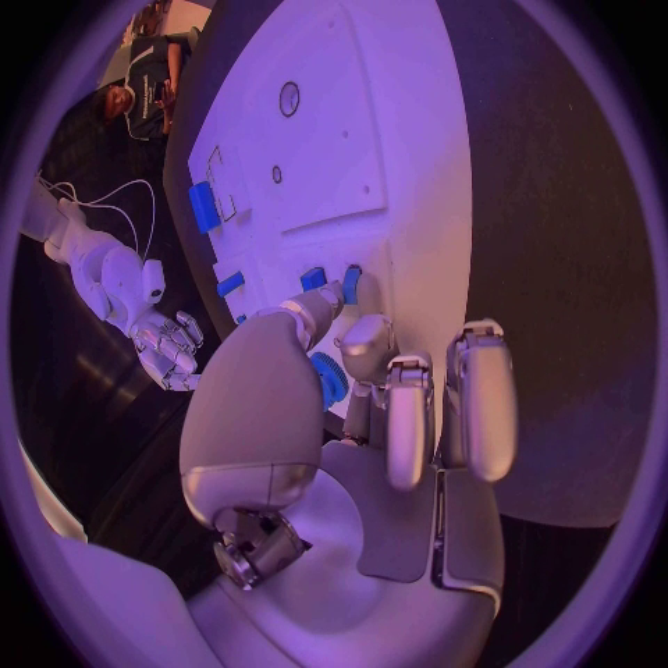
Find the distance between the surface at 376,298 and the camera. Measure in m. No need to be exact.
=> 0.13 m
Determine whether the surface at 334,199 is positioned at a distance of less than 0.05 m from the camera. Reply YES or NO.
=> NO
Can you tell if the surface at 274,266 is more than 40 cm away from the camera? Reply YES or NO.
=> NO
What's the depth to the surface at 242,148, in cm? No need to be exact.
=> 13 cm
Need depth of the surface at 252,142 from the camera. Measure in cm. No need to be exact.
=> 12 cm
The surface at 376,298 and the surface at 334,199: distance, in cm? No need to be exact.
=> 6 cm
